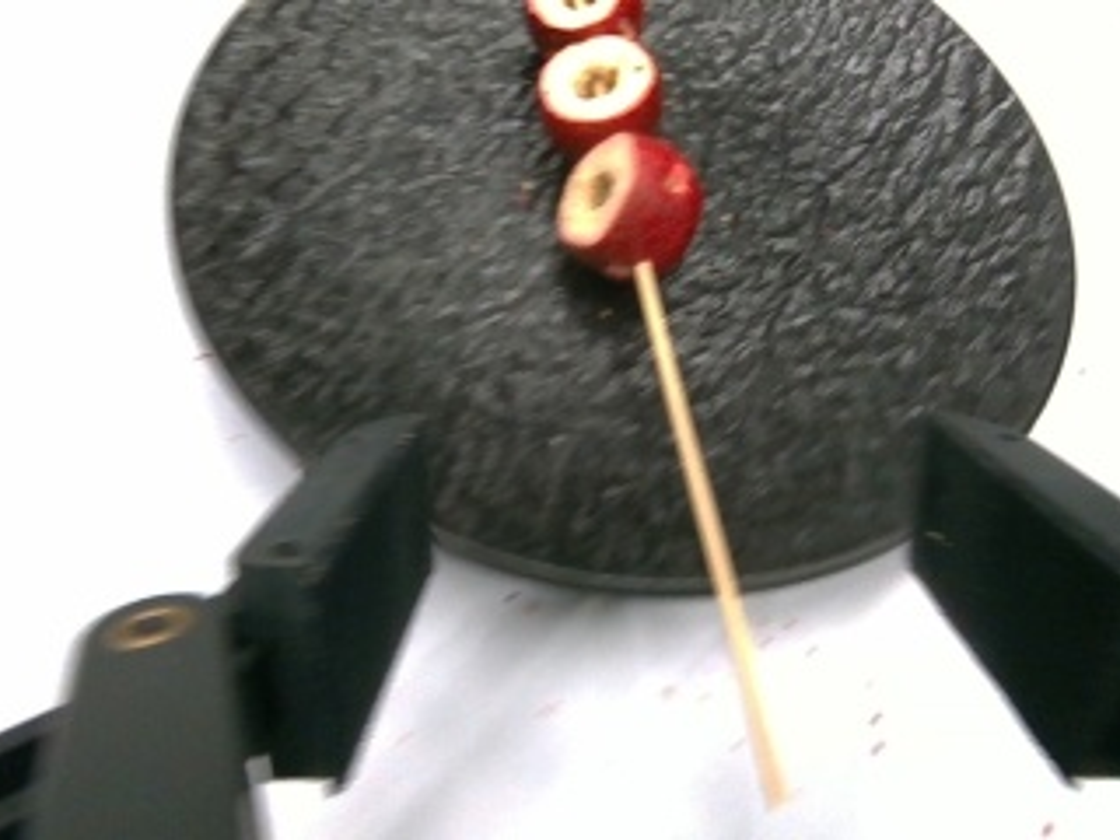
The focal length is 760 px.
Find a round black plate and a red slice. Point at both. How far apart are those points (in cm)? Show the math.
Round black plate: pixel (873, 288), depth ~ 18.1 cm
Red slice: pixel (635, 197), depth ~ 16.0 cm
Offset in the image plane ~ 6.0 cm
Depth offset = 18.1 - 16.0 = 2.1 cm
Total distance = sqrt(offset in the image plane**2 + depth offset**2) = sqrt(6.0**2 + 2.1**2) = 6.4 cm
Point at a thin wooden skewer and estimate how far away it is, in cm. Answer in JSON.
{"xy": [670, 379], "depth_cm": 16.3}
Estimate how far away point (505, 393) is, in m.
0.16
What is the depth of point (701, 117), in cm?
20.3
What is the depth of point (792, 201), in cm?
19.3
